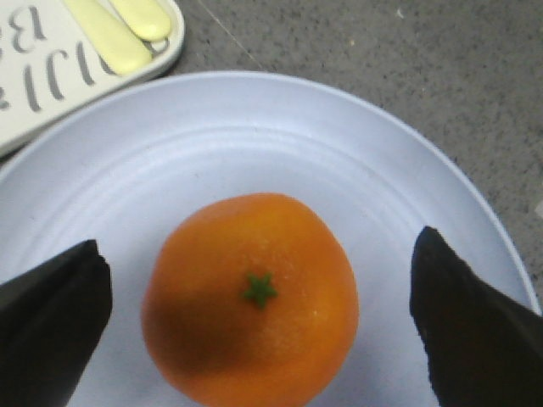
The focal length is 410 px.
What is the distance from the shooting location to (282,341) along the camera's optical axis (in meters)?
0.119

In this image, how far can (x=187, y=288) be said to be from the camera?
0.122m

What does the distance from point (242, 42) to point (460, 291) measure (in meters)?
0.203

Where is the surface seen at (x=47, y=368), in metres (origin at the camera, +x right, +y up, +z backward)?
(-0.040, -0.033, -0.075)

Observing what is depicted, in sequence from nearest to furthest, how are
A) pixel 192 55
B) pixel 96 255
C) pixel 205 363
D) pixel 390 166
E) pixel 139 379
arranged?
pixel 96 255 < pixel 205 363 < pixel 139 379 < pixel 390 166 < pixel 192 55

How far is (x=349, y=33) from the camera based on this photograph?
0.256 meters

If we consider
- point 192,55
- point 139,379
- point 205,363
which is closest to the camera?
point 205,363

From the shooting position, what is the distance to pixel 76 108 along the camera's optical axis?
0.205 meters

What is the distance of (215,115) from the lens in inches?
7.83

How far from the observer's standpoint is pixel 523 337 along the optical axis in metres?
0.065

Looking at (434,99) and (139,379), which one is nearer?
(139,379)

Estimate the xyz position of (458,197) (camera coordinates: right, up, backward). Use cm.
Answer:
(8.1, -0.5, -18.1)

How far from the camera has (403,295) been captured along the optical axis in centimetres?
18.4

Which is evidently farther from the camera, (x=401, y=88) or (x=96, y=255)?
(x=401, y=88)

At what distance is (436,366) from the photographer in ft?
0.290

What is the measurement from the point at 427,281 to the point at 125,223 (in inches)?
5.35

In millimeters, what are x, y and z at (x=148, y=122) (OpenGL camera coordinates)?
(-57, 29, -192)

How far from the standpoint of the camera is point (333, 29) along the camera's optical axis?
0.257 m

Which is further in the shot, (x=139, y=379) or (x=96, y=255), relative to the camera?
(x=139, y=379)

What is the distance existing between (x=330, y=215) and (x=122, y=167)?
99 mm

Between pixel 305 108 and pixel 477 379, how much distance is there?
144 mm

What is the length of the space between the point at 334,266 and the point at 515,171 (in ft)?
0.472

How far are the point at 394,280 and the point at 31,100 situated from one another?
19.8cm
